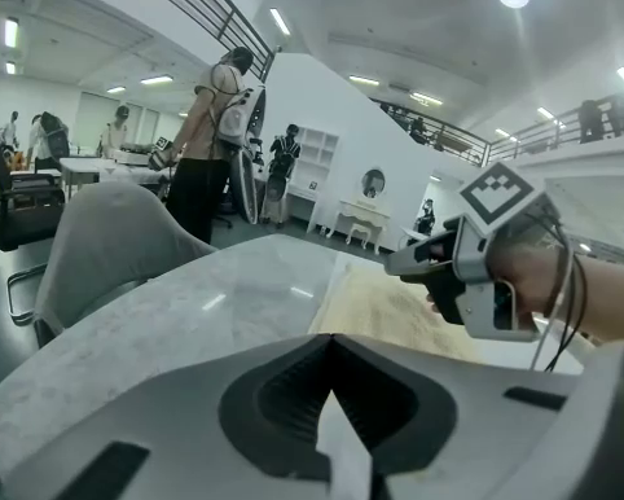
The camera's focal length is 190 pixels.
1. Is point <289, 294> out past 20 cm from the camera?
yes
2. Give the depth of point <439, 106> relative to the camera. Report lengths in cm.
roughly 590.6 cm
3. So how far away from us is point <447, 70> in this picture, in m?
roughly 4.024 m
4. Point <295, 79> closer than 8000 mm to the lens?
yes
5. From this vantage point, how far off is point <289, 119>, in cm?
roughly 371.0 cm
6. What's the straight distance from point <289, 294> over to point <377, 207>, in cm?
roughly 380.2 cm
